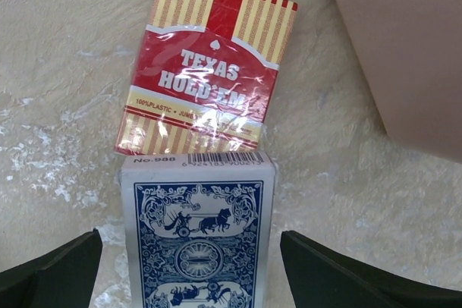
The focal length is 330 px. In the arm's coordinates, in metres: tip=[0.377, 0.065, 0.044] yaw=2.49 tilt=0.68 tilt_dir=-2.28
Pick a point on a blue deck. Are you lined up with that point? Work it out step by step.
Blue deck: pixel (197, 254)
Going straight down, the gripper lands at: (191, 236)
Error right in the image ≈ 0.004 m
Error up in the image ≈ -0.010 m
Image right, in the arm's axes = (cos(yaw), sin(yaw)) = (cos(2.49), sin(2.49)) = (-0.795, 0.606)
Image up, in the arm's axes = (-sin(yaw), cos(yaw)) = (-0.606, -0.795)
Move = error right × image right + error up × image up = 0.004 × (-0.795, 0.606) + (-0.010) × (-0.606, -0.795) = (0.003, 0.010) m
Target = tip + move = (0.377, 0.065) + (0.003, 0.010) = (0.380, 0.075) m
Distance to move = √(0.003² + 0.010²) = 0.010 m
Lined up (within 0.02 m)? 0.010 < 0.02, so yes
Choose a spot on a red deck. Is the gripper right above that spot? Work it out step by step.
Red deck: pixel (202, 75)
Going straight down, the gripper lands at: (191, 236)
Error right in the image ≈ 0.007 m
Error up in the image ≈ 0.072 m
Image right, in the arm's axes = (cos(yaw), sin(yaw)) = (cos(2.49), sin(2.49)) = (-0.795, 0.606)
Image up, in the arm's axes = (-sin(yaw), cos(yaw)) = (-0.606, -0.795)
Move = error right × image right + error up × image up = 0.007 × (-0.795, 0.606) + 0.072 × (-0.606, -0.795) = (-0.049, -0.053) m
Target = tip + move = (0.377, 0.065) + (-0.049, -0.053) = (0.328, 0.012) m
Distance to move = √((-0.049)² + (-0.053)²) = 0.072 m
Lined up (within 0.02 m)? 0.072 ≥ 0.02, so no
